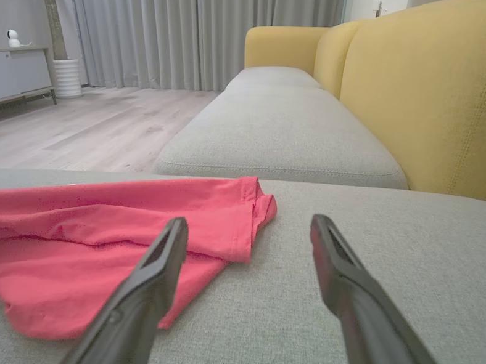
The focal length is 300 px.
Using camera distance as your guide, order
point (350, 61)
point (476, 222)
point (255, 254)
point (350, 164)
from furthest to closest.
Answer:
point (350, 61) → point (350, 164) → point (476, 222) → point (255, 254)

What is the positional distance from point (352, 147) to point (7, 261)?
631 millimetres

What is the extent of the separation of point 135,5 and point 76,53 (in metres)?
0.905

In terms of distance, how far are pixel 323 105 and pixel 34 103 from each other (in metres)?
2.982

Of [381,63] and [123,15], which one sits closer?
[381,63]

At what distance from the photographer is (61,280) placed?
0.715 feet

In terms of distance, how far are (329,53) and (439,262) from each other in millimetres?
1852

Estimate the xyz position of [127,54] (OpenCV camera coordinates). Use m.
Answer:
(-1.390, -1.525, 3.736)

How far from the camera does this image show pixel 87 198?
299mm

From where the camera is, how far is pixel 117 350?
6.0 centimetres

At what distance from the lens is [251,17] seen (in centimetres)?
344.6

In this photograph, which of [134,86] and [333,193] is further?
[134,86]

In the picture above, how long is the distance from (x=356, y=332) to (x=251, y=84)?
5.084 ft

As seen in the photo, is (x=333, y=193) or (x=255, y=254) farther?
(x=333, y=193)

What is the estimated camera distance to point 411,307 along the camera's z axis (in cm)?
23.0

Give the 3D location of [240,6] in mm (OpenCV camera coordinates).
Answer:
(-23, -1915, 3413)

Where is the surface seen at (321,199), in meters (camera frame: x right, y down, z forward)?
(0.103, 0.024, 0.398)

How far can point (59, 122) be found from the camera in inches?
90.16

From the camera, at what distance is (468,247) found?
308 mm

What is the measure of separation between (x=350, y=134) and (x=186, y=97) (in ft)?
9.090

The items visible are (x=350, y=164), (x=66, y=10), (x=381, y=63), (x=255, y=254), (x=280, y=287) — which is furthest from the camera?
(x=66, y=10)

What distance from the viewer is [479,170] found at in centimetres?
52.1

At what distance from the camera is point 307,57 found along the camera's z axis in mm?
2651
